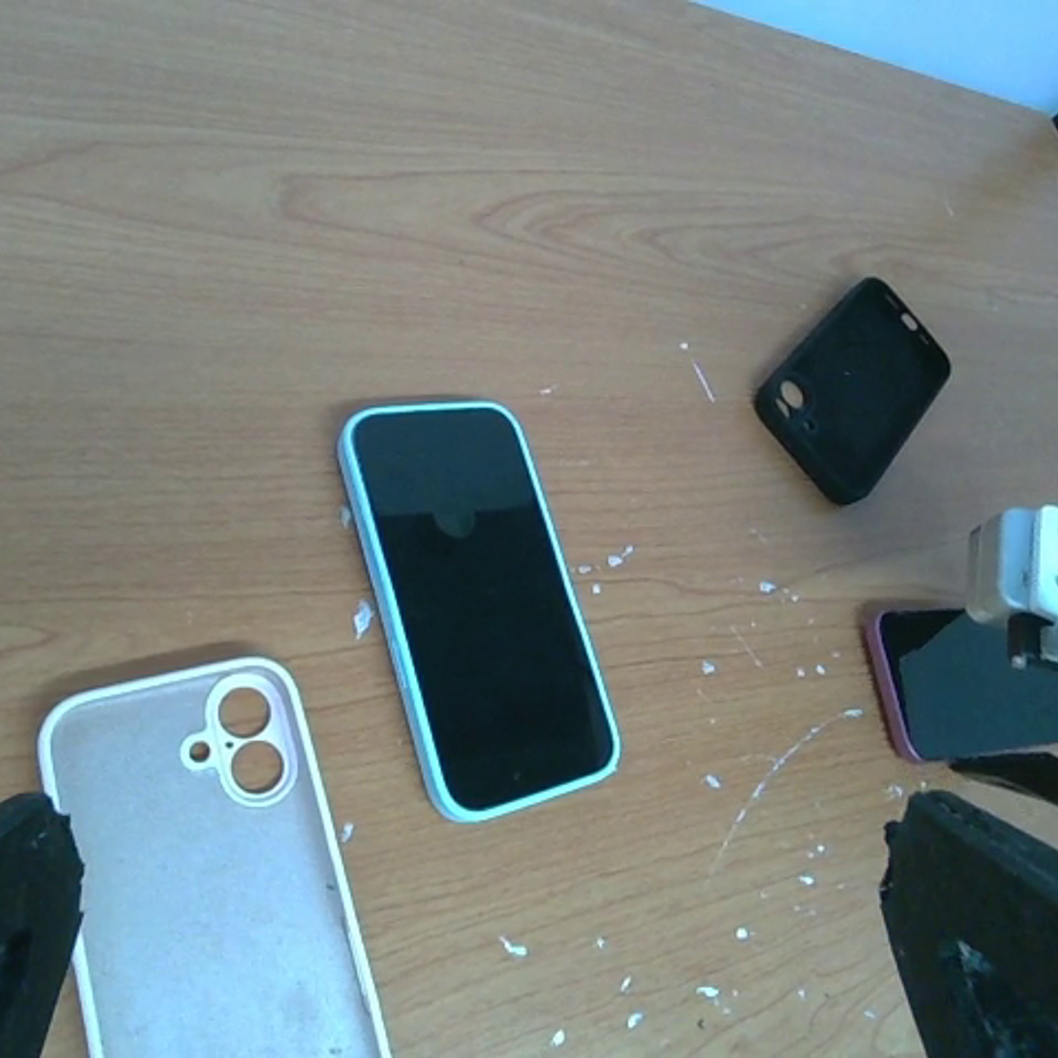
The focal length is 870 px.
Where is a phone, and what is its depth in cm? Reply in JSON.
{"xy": [503, 693], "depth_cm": 30.2}
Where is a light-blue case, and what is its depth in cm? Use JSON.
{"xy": [391, 616], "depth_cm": 29.5}
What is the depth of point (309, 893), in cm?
26.2
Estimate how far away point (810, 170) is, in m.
0.532
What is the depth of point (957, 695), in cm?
40.4
